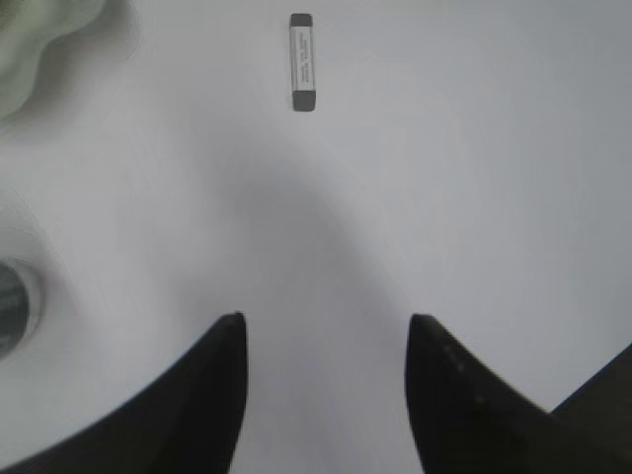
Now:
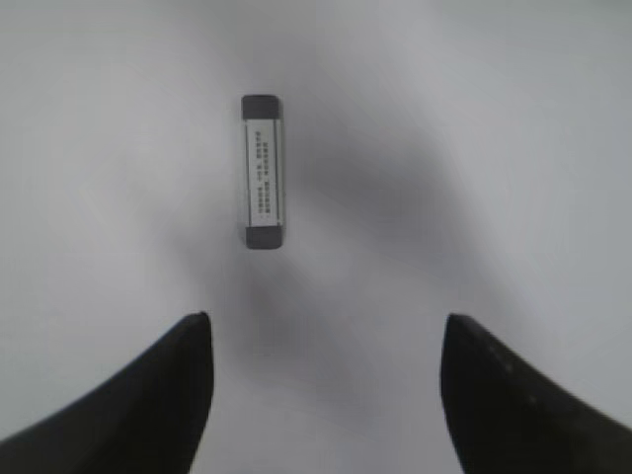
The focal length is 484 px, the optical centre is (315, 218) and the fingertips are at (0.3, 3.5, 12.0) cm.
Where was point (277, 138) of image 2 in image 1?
[312, 38]
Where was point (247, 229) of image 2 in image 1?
[294, 93]
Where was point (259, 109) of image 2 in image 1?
[301, 20]
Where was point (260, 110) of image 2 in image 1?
[302, 21]
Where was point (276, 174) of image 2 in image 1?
[312, 59]
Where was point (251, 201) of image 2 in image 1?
[297, 75]
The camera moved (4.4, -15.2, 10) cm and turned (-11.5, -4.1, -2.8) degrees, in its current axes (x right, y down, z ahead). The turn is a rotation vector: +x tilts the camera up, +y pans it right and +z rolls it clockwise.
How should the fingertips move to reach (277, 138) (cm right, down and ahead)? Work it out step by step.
Same point in image 1: (312, 38)
Lens distortion: small
Without the rotation = (312, 38) rotated by (11.5, 4.1, 2.8) degrees = (361, -83)
Disparity in y = -83 - 138 = -221 px
Pixels from centre = -83 - 218 = -301 px
Depth = (focal length * move down - pixels from centre * move ahead) / disparity = (484 * (-15.2) - (-301) * 10) / (-221) = (-7356.8 - (-3010)) / (-221) = -4346.8 / (-221) = 19.7 cm
Right of the camera = (x - centre x) * depth / focal length = (277 - 315) * 19.7 / 484 = -1.5 cm
Down from the camera = (y - centre y) * depth / focal length = (138 - 218) * 19.7 / 484 = -3.3 cm
From the fingertips = (right, down, depth) - fingertips = (-1.5, -3.3, 19.7) - (0.3, 3.5, 12.0) = (-1.8, -6.8, 7.7) cm
Is that point where the fingertips would close? no
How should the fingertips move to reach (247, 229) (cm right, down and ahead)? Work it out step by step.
Same point in image 1: (294, 93)
Lens distortion: small
Without the rotation = (294, 93) rotated by (11.5, 4.1, 2.8) degrees = (338, -18)
Disparity in y = -18 - 229 = -247 px
Pixels from centre = -18 - 218 = -236 px
Depth = (focal length * move down - pixels from centre * move ahead) / disparity = (484 * (-15.2) - (-236) * 10) / (-247) = (-7356.8 - (-2360)) / (-247) = -4996.8 / (-247) = 20.2 cm
Right of the camera = (x - centre x) * depth / focal length = (247 - 315) * 20.2 / 484 = -2.8 cm
Down from the camera = (y - centre y) * depth / focal length = (229 - 218) * 20.2 / 484 = 0.5 cm
From the fingertips = (right, down, depth) - fingertips = (-2.8, 0.5, 20.2) - (0.3, 3.5, 12.0) = (-3.1, -3.0, 8.2) cm
Is that point where the fingertips would close? no
